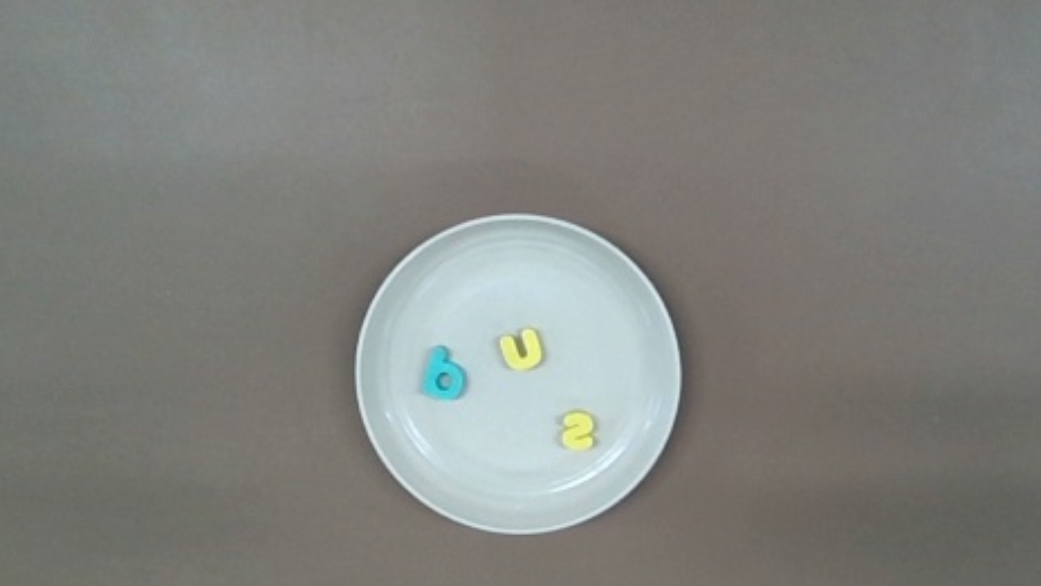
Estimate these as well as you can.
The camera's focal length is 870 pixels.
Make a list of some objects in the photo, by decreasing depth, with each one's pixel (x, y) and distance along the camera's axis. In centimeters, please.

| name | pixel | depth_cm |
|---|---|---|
| yellow number 2 | [577, 425] | 54.9 |
| white plate | [517, 373] | 54.8 |
| blue letter b | [445, 378] | 54.8 |
| yellow letter u | [523, 351] | 54.4 |

